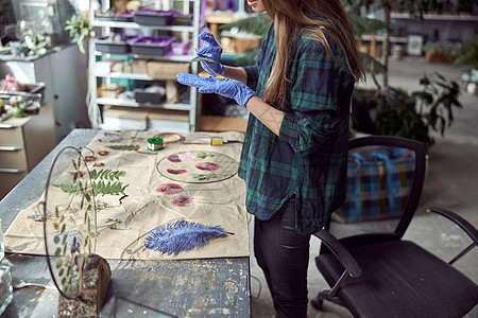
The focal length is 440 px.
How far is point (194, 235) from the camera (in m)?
1.215
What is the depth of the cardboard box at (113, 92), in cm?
345.1
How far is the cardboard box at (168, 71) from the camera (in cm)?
317.6
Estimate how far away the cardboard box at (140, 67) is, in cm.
329.7
